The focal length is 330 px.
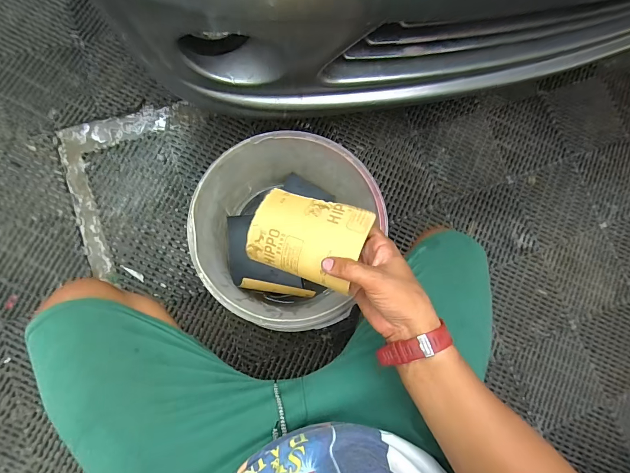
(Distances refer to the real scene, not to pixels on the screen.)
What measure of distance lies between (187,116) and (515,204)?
0.887 meters

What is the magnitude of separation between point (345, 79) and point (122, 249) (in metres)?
0.629

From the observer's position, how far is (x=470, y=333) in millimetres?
487

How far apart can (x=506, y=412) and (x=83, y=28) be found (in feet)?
3.771

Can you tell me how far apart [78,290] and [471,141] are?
92.6 centimetres

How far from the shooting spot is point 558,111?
931 mm

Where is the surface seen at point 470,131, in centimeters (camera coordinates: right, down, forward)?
(41.9, -28.4, 89.6)

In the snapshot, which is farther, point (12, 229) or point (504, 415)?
point (12, 229)

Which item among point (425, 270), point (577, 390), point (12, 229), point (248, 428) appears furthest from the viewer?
point (577, 390)

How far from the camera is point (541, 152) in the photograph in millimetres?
907

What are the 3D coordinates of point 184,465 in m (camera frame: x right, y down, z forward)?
(-0.153, 0.267, 0.387)

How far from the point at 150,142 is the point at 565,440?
1.257 m

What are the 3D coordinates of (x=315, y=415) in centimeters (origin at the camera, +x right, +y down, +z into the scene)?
(0.0, 23.3, 43.2)

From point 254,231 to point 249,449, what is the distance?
0.265 metres

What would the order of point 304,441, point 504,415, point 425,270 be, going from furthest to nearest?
point 425,270
point 304,441
point 504,415

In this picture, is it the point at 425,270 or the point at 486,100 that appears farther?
the point at 486,100

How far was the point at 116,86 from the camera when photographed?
0.827 metres

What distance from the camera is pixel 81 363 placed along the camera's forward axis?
1.276 feet

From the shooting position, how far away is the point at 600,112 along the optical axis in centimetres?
96.7

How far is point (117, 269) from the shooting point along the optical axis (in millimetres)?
769

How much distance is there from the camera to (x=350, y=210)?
1.300ft

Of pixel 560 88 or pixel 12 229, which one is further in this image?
pixel 560 88

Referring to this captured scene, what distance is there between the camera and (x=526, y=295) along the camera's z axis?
85.5cm
